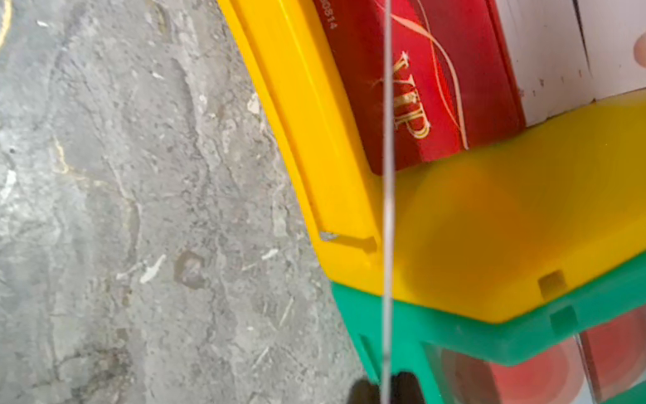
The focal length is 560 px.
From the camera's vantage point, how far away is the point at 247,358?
23.5cm

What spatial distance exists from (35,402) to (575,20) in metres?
0.234

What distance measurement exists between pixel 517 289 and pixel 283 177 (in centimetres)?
9.8

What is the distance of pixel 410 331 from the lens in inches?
6.54

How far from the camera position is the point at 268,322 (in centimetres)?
22.9

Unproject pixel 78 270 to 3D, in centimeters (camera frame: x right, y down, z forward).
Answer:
(-8.5, 2.0, 21.5)

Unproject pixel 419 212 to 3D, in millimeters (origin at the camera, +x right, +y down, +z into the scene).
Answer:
(31, 2, 177)

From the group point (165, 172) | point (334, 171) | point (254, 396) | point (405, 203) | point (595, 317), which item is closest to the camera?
point (595, 317)

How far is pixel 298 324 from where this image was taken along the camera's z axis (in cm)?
23.1

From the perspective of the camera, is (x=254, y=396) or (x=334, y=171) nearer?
(x=334, y=171)

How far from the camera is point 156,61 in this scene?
18.9 cm

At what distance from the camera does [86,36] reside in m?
0.184

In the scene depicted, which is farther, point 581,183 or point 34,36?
point 34,36

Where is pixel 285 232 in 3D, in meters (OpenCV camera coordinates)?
(-0.013, 0.009, 0.216)

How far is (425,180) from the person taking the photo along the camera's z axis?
190mm

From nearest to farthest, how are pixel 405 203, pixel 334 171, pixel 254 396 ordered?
pixel 334 171, pixel 405 203, pixel 254 396

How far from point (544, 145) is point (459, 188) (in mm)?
32

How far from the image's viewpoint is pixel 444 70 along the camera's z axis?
18.0 cm

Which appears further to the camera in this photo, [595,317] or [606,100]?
[606,100]

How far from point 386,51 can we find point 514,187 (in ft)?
0.184

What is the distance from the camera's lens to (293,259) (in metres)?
0.220

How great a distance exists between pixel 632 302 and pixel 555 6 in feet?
0.296

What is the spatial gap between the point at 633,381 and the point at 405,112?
149mm
